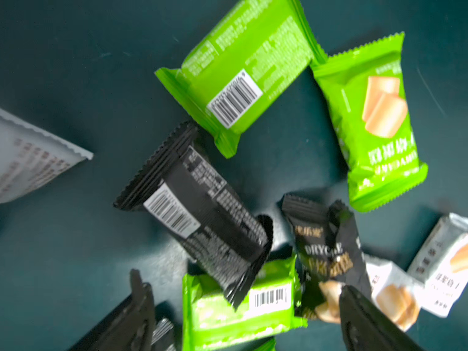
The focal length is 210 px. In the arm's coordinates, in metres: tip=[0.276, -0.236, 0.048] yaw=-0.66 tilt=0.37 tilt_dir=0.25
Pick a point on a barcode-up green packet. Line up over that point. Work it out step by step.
Barcode-up green packet: pixel (243, 307)
Spot straight below the gripper: (242, 279)
Error right in the image: about 0.003 m
Error up in the image: about -0.023 m
Image right, in the arm's axes = (cos(yaw), sin(yaw)) = (cos(-0.66), sin(-0.66)) = (0.790, -0.613)
Image up, in the arm's axes = (-sin(yaw), cos(yaw)) = (0.613, 0.790)
Move = error right * image right + error up * image up = 0.003 * (0.790, -0.613) + (-0.023) * (0.613, 0.790) = (-0.012, -0.020) m
Target = tip + move = (0.276, -0.236) + (-0.012, -0.020) = (0.264, -0.256) m
Distance to move = sqrt((-0.012)^2 + (-0.020)^2) = 0.023 m
Lined up before the move (within 0.02 m)? 0.023 >= 0.02, so no
